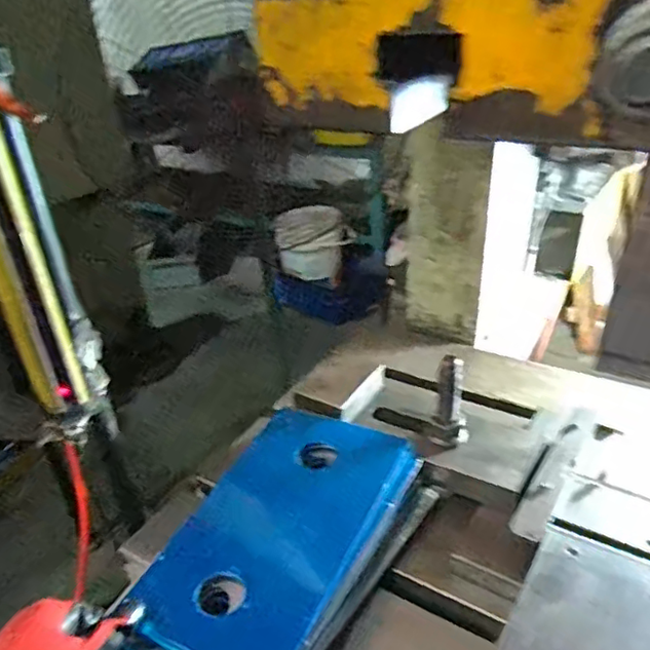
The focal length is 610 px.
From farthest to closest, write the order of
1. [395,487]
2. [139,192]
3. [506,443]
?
[139,192]
[506,443]
[395,487]

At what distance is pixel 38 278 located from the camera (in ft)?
1.57

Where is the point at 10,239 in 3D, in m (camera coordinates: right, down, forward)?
(-0.246, -0.066, 0.468)

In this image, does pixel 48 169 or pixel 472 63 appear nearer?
pixel 472 63

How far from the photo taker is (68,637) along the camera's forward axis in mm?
379

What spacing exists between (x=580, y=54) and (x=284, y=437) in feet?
1.39

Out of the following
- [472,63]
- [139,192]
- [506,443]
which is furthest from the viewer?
[139,192]

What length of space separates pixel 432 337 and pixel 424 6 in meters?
0.70

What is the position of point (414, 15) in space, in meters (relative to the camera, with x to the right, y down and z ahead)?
(0.037, -0.132, 0.281)

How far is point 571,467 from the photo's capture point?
583 mm

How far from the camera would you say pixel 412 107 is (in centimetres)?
30.6

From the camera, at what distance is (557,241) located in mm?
1150

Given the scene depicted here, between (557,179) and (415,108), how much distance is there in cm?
86.6

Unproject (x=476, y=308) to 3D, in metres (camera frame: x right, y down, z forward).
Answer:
(0.209, -0.020, 0.873)

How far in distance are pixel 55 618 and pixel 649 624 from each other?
420 millimetres

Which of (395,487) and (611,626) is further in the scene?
(395,487)

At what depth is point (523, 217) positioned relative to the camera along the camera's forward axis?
930 millimetres

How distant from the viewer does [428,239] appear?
0.86 meters

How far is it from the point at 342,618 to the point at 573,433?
0.977 ft

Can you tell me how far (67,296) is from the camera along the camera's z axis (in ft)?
1.87

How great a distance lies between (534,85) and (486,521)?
0.44m

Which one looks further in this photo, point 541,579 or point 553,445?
point 553,445

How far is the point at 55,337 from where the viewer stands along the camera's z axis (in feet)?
1.64
